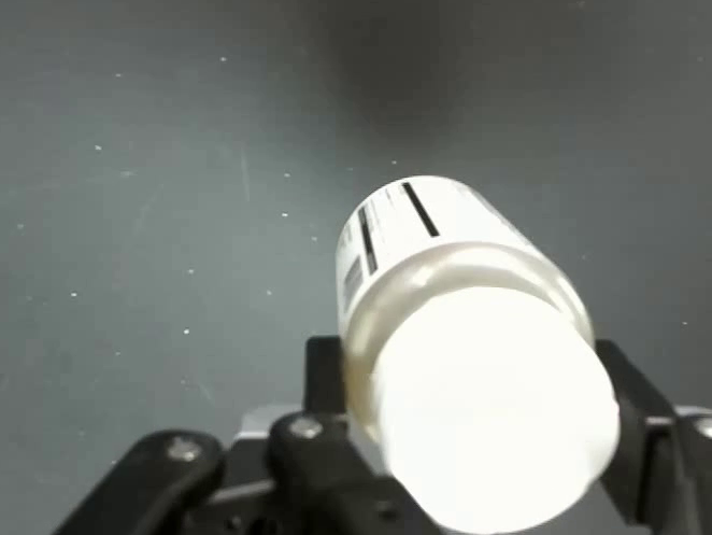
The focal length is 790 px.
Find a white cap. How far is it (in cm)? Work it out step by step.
Pixel: (497, 410)
Opposite edges: (409, 317), (574, 503)
Span in the image = sqrt((574 - 409)^2 + (503 - 317)^2) = 249 px
Real span: about 4.3 cm
Distance = focal length * real span / span in the image = 790 * 4.3 / 249 = 13.6 cm
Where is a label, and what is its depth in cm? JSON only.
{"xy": [426, 213], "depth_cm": 18.2}
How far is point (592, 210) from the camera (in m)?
0.37
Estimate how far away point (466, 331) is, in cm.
13.5
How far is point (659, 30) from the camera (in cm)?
34.3
